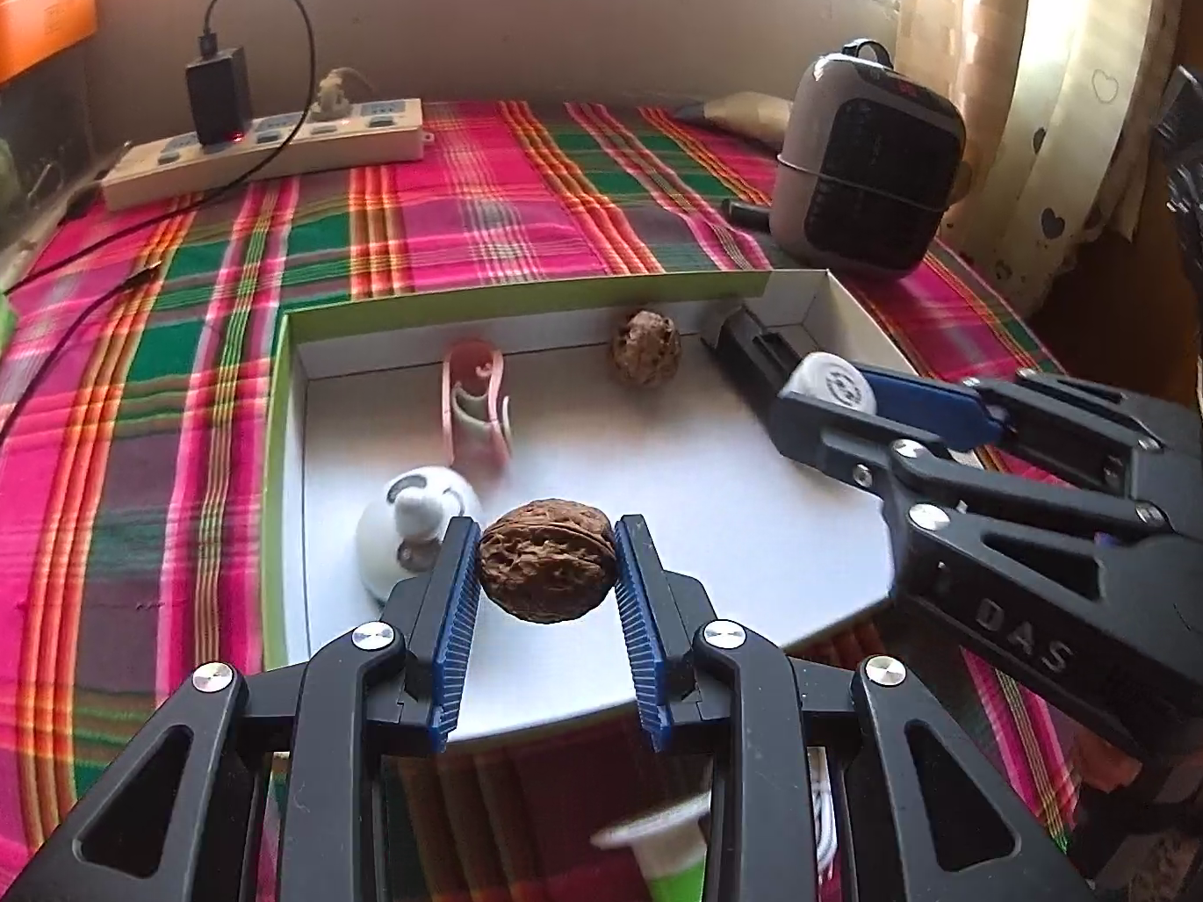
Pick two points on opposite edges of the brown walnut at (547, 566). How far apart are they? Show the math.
True size ≈ 2.7 cm
Edges: (538, 500), (555, 623)
Size in pixels = √((555 − 538)² + (623 − 500)²) = 124 px
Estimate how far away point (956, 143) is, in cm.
22.3
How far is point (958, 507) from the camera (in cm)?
8.7
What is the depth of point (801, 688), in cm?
6.7
